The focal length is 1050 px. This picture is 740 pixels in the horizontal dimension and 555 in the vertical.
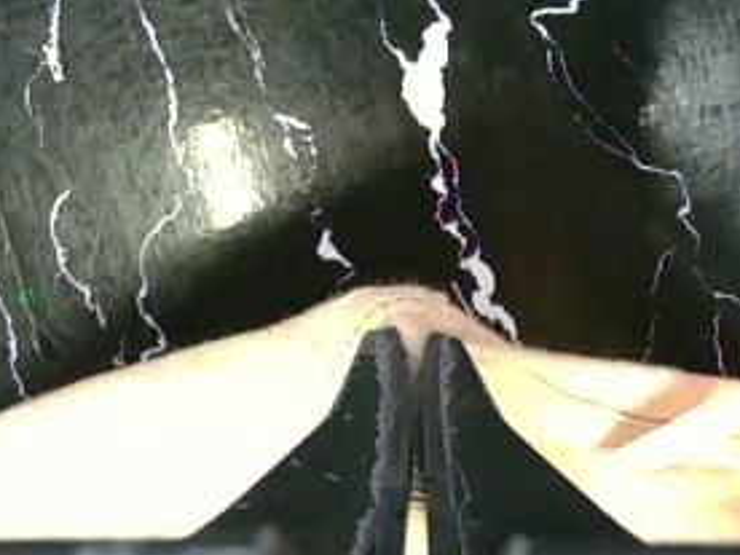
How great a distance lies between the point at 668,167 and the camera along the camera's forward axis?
25.9cm

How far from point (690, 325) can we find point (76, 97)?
0.173m

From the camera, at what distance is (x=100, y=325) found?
0.304 metres

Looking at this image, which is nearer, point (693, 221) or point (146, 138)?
point (693, 221)

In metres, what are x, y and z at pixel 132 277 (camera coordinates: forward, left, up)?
(0.297, 0.066, 0.000)

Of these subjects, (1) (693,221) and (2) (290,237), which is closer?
(1) (693,221)

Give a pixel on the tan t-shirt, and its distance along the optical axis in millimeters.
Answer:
(714,454), 257 millimeters

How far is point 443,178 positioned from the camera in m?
0.271

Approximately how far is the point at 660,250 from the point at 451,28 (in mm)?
78

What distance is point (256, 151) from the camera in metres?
0.279

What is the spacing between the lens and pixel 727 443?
0.257 metres

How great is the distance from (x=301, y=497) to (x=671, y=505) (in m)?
0.188

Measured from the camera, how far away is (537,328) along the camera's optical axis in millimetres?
280

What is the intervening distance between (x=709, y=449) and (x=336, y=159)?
0.119 metres

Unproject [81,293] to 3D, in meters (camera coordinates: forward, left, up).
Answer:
(0.302, 0.081, -0.004)

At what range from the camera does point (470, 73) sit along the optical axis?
26.1 centimetres

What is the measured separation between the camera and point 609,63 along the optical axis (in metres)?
0.254
